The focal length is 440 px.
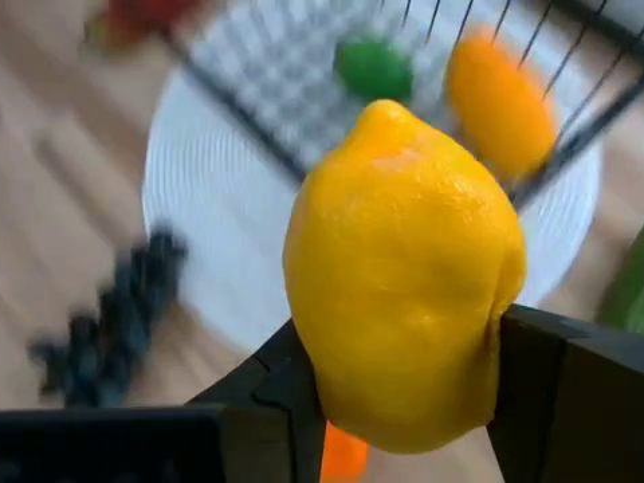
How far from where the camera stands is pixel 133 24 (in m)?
0.418

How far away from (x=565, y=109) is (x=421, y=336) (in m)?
0.342

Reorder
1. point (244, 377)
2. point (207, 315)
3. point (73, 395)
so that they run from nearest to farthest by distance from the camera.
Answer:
point (244, 377)
point (73, 395)
point (207, 315)

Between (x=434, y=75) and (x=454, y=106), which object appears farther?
(x=434, y=75)

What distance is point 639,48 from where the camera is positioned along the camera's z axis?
0.341m

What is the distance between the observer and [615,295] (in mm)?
281

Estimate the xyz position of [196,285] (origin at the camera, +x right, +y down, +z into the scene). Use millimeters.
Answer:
(-96, 34, 343)

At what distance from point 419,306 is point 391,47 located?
0.306 m

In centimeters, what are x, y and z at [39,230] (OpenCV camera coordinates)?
(-23.4, -0.9, 37.8)

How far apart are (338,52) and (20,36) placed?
326 mm

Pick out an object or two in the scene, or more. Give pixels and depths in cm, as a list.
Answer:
- yellow lemon [400, 242]: 7.5 cm

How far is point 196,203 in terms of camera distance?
0.363 m

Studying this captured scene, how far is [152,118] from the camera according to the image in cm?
39.4

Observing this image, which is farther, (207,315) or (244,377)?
(207,315)

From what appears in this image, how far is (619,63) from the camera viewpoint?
0.342 metres

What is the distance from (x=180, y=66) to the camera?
1.329ft

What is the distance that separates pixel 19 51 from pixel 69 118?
0.332 ft

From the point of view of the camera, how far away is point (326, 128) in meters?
0.366
